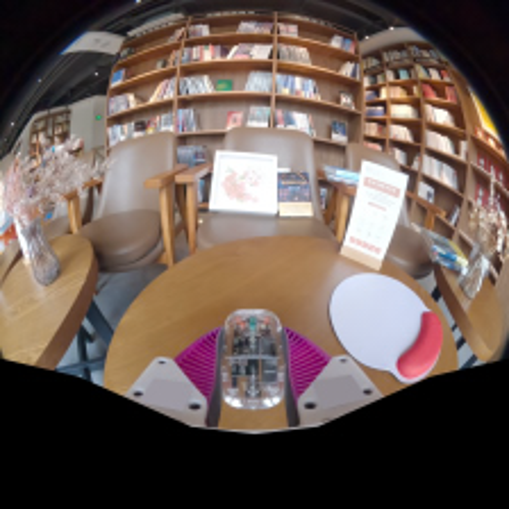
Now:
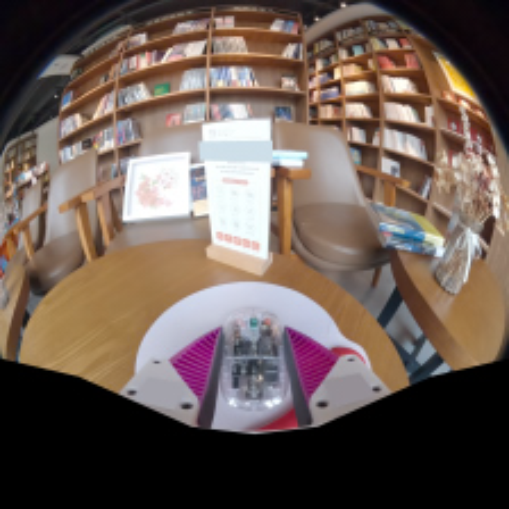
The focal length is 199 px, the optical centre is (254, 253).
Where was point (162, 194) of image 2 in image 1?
[249, 190]
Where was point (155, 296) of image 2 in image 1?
[318, 277]
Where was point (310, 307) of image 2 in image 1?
[408, 291]
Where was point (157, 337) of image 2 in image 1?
[338, 304]
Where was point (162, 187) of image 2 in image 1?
[249, 183]
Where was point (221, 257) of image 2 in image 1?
[350, 255]
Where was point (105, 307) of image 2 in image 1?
[274, 284]
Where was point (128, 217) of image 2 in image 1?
[214, 205]
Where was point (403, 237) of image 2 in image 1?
[444, 257]
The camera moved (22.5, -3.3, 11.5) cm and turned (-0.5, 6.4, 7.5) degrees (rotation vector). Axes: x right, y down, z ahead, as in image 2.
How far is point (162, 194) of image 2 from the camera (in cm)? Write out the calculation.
Same point in image 1: (249, 190)
Lens distortion: too large to triangulate
Estimated depth: about 73.3 cm
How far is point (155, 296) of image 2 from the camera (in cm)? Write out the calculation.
Same point in image 1: (318, 277)
Lens distortion: too large to triangulate
Estimated depth: about 25.6 cm
